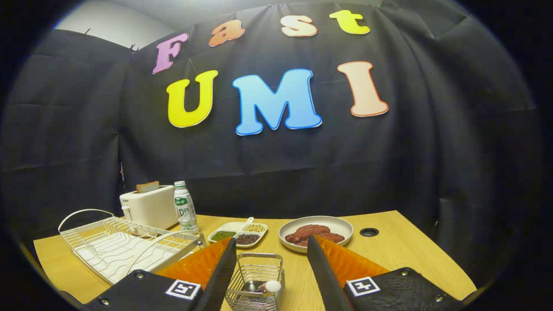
which is nearer, the wooden table @ (405,255) or the plastic bottle @ (184,207)
A. the plastic bottle B. the wooden table
B
farther from camera: the white toaster @ (149,206) or point (198,184)?
A. point (198,184) B. the white toaster @ (149,206)
A
Say the depth of point (187,211).
A. 496 millimeters B. 284 millimeters
A
Is point (376,67) at a shallower depth than point (121,129)?
A. No B. Yes
B
